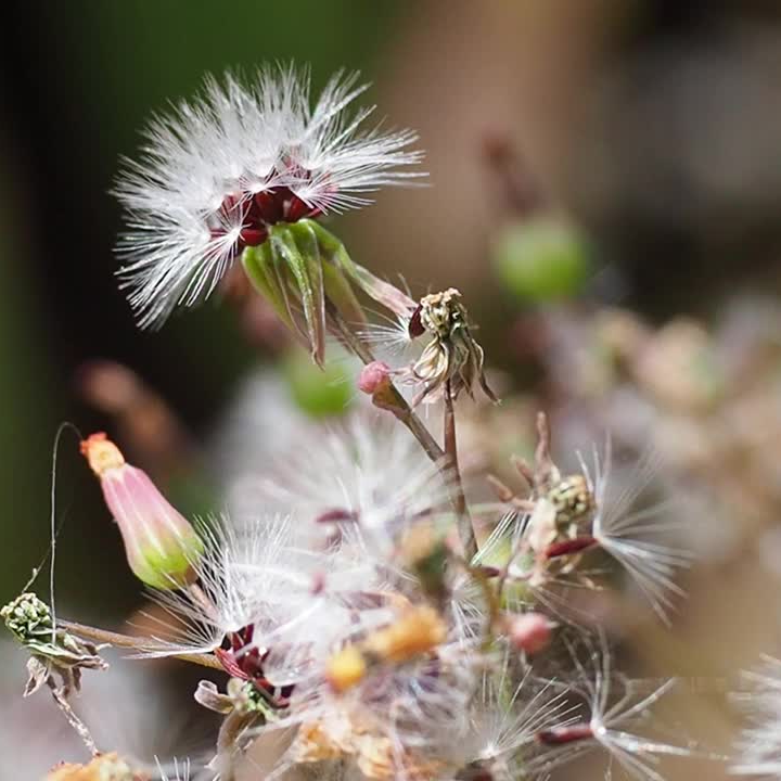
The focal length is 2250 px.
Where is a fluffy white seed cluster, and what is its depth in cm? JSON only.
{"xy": [383, 634], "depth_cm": 10.9}
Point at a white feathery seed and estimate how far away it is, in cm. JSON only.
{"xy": [239, 168], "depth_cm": 11.7}
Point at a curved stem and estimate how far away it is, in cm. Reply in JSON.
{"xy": [457, 474], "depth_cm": 11.4}
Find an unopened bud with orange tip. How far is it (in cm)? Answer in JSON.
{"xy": [144, 519], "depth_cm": 11.5}
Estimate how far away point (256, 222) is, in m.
0.12
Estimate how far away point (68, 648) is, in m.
0.12
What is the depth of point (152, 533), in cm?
11.5
